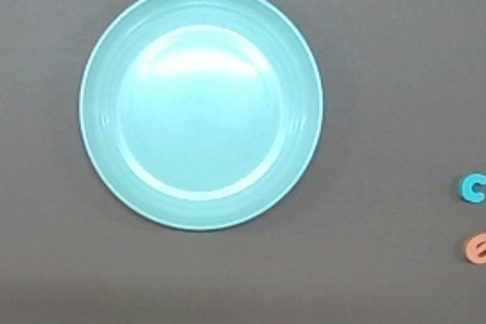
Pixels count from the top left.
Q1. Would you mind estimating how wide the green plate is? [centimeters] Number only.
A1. 19.7

